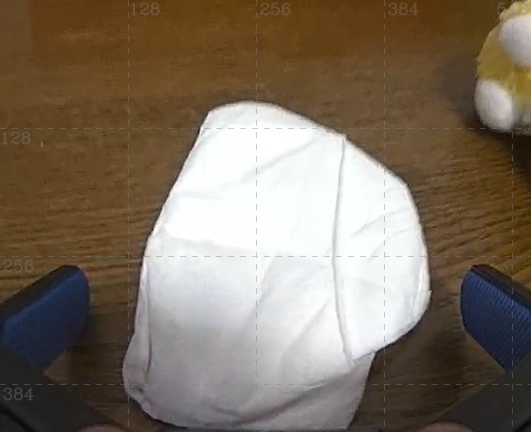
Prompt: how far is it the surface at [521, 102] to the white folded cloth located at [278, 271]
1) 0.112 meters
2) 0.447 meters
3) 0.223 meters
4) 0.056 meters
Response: 1) 0.112 meters

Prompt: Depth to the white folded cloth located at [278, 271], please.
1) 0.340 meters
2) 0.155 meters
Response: 2) 0.155 meters

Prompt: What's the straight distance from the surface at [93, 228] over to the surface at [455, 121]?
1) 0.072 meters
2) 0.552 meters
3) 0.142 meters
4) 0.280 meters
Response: 3) 0.142 meters

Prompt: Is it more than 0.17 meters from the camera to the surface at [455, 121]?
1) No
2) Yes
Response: 2) Yes

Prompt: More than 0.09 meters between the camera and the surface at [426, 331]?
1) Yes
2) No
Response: 1) Yes

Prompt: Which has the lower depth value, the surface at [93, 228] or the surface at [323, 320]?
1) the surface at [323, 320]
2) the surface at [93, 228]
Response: 1) the surface at [323, 320]

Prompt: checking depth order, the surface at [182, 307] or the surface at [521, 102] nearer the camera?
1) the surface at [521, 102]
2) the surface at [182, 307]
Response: 2) the surface at [182, 307]

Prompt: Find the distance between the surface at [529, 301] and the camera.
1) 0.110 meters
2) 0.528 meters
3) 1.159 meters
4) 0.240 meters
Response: 1) 0.110 meters

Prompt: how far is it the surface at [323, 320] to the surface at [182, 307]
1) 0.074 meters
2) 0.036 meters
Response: 2) 0.036 meters

